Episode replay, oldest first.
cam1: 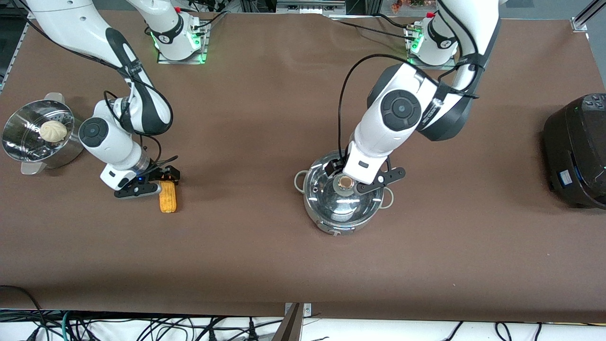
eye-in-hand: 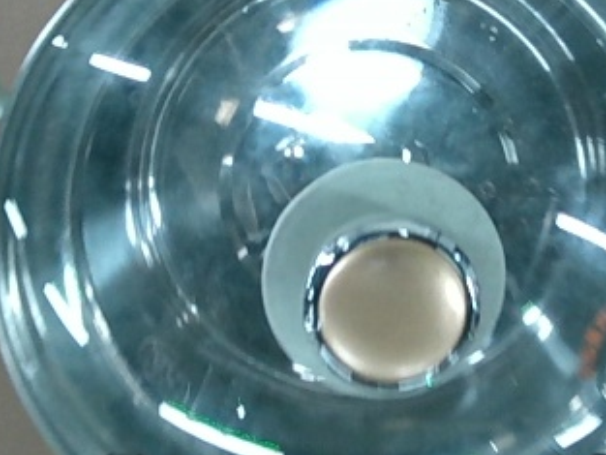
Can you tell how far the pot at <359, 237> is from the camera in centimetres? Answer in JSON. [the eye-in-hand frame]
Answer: {"result_cm": 19.3}
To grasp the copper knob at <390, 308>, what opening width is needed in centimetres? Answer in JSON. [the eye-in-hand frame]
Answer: {"result_cm": 3.9}
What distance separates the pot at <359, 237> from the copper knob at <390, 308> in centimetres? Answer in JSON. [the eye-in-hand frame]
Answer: {"result_cm": 2.0}
